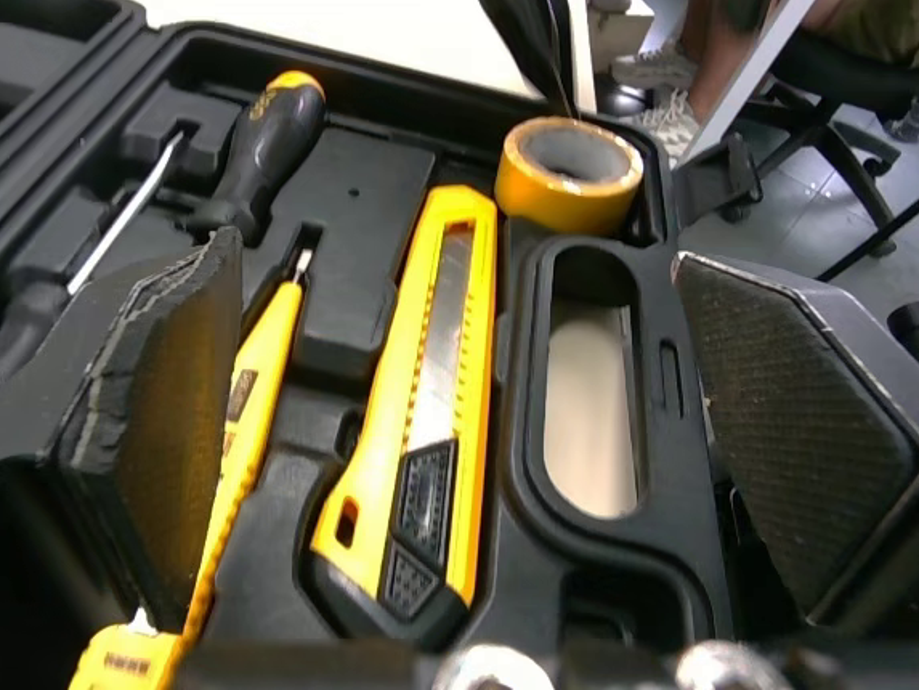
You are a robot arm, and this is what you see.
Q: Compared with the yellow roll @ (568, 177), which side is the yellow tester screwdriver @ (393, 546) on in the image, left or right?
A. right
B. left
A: B
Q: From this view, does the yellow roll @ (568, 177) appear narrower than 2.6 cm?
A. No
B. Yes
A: A
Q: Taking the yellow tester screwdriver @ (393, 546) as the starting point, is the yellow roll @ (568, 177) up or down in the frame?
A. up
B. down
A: A
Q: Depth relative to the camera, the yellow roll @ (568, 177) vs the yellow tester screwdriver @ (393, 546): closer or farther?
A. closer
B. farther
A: B
